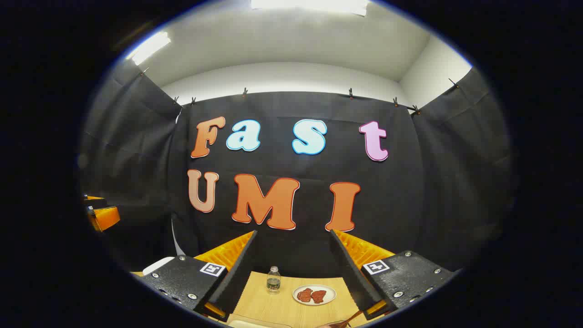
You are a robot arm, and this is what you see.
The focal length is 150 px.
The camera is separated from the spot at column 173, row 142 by 83.1 centimeters.
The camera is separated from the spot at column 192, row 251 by 72.7 centimeters.
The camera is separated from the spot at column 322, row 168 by 75.1 centimeters.
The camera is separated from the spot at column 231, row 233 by 72.0 centimeters.
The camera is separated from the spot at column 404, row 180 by 69.2 centimeters.
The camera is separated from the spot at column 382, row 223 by 65.1 centimeters.
